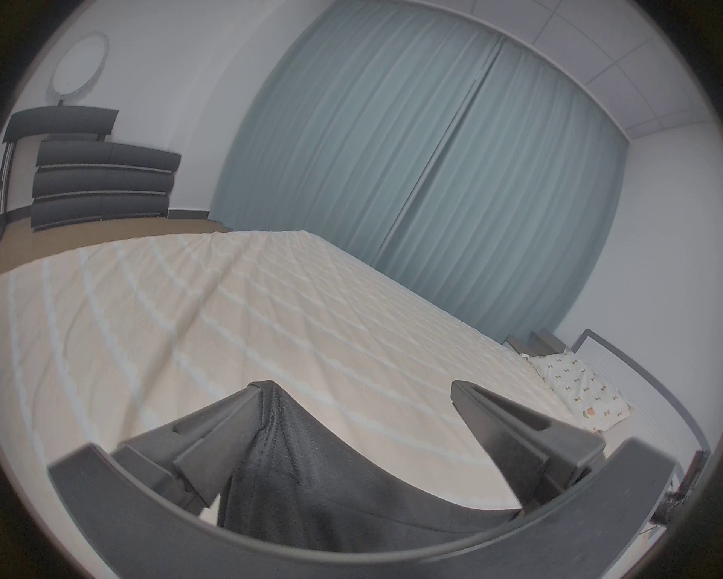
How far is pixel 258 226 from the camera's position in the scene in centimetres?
154.1

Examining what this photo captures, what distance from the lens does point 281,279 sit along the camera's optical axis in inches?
18.50

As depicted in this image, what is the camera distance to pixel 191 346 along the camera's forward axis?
7.74 inches

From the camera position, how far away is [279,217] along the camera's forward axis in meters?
1.473

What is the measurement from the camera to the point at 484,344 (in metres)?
0.863

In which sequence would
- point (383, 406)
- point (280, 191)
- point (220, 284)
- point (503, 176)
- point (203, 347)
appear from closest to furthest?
point (203, 347)
point (383, 406)
point (220, 284)
point (503, 176)
point (280, 191)

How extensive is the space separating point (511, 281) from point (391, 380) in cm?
139.8

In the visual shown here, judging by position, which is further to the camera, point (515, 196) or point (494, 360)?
point (515, 196)

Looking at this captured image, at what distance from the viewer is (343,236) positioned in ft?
4.598

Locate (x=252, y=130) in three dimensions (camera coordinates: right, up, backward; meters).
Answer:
(-0.969, 1.423, -1.304)

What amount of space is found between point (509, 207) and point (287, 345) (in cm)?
155.7

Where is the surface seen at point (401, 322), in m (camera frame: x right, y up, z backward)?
(0.130, -0.104, -0.611)

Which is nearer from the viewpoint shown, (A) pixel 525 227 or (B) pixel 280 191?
(A) pixel 525 227

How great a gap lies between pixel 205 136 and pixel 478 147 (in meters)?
2.127

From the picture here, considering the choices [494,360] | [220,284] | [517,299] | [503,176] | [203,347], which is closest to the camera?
[203,347]

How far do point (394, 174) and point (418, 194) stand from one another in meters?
0.219

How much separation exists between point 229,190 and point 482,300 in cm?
236.4

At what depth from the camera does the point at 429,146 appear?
43.96 inches

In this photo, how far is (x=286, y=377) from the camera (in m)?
0.242

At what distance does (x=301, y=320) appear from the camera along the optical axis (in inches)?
14.56

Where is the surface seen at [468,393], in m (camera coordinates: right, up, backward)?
(0.050, -0.048, -0.077)

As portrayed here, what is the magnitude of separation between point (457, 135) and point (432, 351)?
1430 millimetres

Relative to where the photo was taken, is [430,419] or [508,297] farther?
[508,297]
